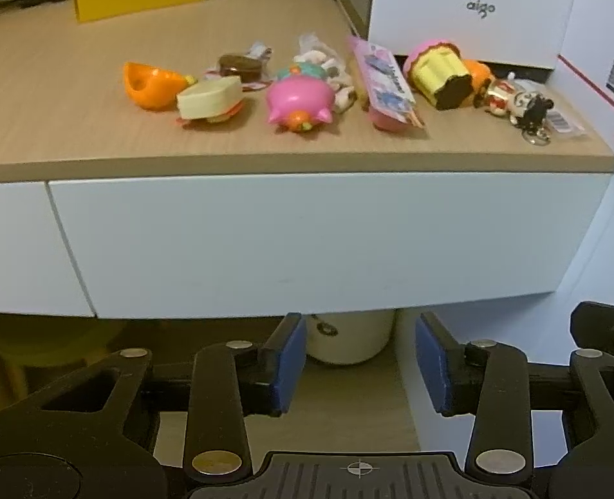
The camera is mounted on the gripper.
Now find how far pixel (434, 35) is from pixel (167, 334). Use inches. Leave out the unit. 36.9
For this photo, is pixel (167, 334) or pixel (580, 256) closer to the camera? pixel (580, 256)
Tell me the distance from the viewpoint to pixel (526, 42). Use inches. Leave out the unit. 16.8
